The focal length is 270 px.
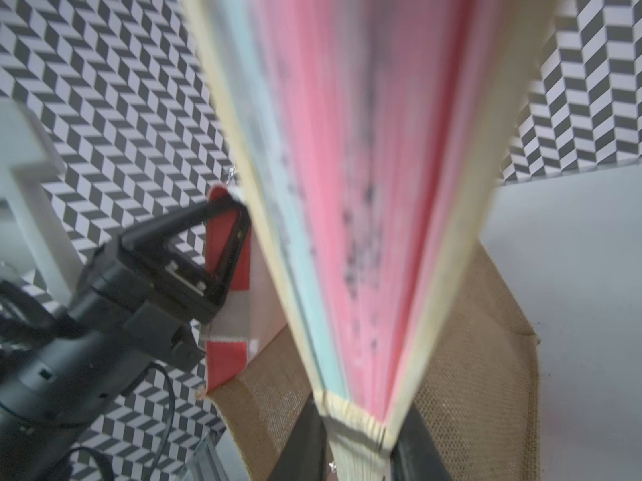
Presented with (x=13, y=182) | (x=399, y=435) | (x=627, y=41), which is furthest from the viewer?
(x=627, y=41)

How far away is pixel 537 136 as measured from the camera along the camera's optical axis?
439mm

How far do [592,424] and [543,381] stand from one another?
0.156 feet

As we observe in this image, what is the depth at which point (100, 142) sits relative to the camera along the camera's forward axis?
1.697 feet

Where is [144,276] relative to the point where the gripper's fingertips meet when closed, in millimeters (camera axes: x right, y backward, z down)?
(-99, -55, -34)

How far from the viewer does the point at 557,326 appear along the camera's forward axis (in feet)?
1.042

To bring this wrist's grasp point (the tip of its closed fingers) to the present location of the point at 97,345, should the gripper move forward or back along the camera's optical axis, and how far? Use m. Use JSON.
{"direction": "forward", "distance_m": 0.058}

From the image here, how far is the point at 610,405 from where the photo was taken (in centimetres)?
25.1

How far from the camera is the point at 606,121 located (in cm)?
37.5

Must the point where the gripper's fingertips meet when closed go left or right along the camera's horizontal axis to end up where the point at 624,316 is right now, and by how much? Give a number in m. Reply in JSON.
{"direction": "right", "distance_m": 0.333}

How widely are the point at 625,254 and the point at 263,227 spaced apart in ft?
1.559

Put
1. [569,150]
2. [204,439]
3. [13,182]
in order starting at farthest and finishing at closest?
[204,439]
[569,150]
[13,182]

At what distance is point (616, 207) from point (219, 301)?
52.8cm

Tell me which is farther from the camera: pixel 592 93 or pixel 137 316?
pixel 592 93

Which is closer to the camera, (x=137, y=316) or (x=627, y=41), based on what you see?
(x=137, y=316)

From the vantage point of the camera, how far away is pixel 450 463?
5.39 inches

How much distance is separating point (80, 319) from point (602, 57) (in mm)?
582

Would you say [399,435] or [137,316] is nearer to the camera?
[399,435]

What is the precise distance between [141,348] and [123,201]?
50.2 centimetres

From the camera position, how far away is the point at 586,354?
28.5 centimetres

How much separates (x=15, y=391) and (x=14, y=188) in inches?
3.89

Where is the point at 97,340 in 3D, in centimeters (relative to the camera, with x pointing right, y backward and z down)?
(-12.4, -15.2, 5.2)

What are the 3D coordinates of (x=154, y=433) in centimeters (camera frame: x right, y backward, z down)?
(-34.6, -56.6, 37.4)

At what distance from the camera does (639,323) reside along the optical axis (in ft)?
0.905

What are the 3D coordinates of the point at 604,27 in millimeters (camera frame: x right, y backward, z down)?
(345, -320, -242)

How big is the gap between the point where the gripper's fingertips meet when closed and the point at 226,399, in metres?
0.126

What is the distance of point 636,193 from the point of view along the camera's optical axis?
1.201 ft
